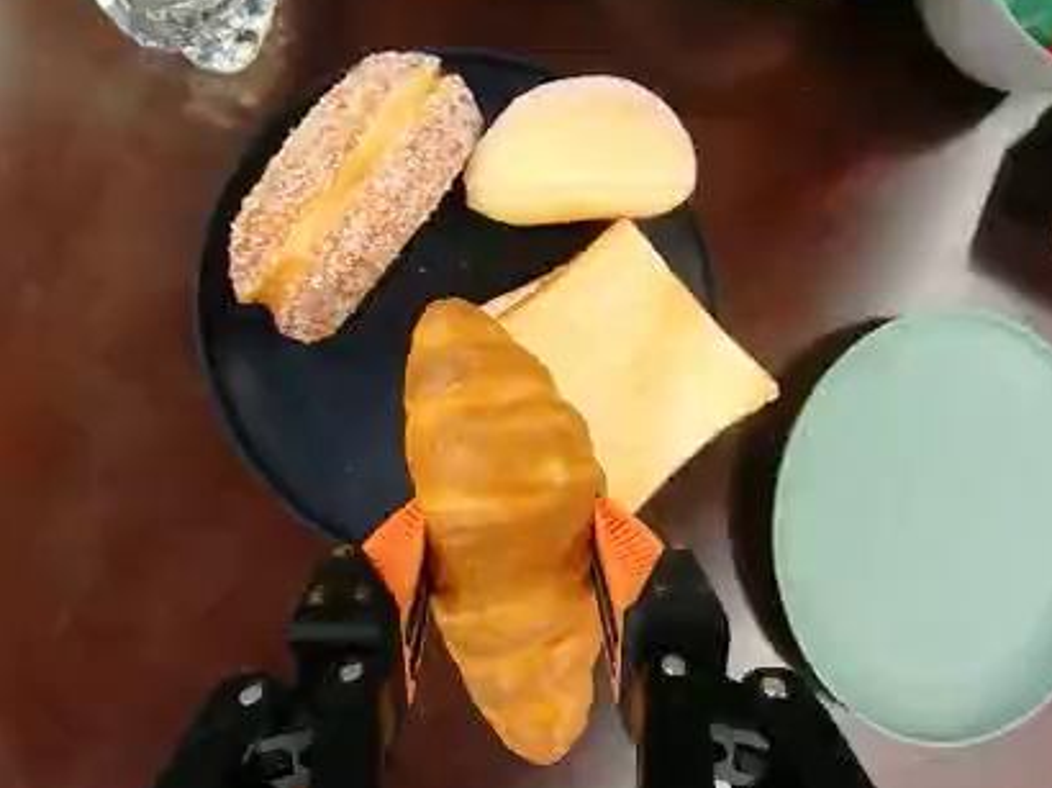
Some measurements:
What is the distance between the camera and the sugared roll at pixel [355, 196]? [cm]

24.0

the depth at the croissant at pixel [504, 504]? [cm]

16.4

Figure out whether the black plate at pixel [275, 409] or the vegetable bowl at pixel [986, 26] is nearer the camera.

black plate

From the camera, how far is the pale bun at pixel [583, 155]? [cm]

26.9

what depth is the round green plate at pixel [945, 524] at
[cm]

36.6

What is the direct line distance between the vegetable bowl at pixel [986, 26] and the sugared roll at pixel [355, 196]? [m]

0.359

